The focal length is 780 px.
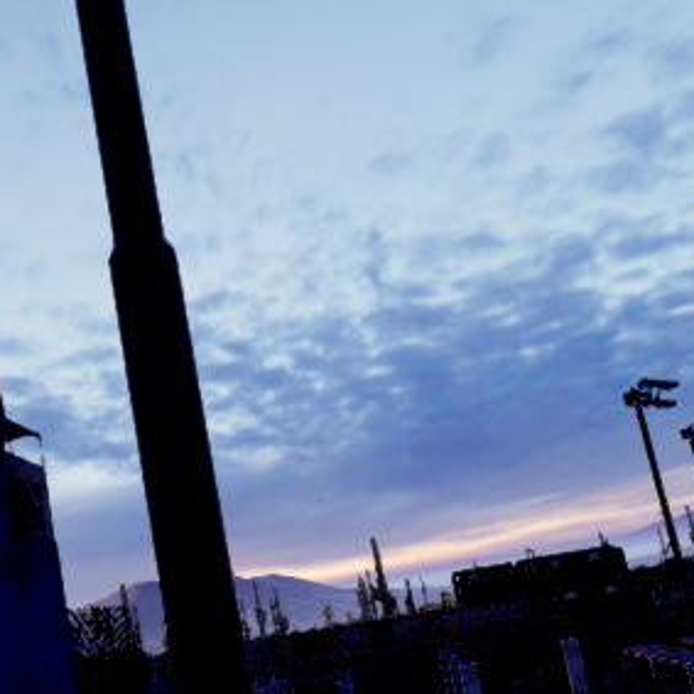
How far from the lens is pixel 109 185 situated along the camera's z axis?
3901 millimetres

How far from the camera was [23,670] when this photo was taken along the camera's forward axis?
20.9 metres

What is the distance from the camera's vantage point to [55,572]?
2531cm

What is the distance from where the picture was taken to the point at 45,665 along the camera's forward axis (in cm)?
2251
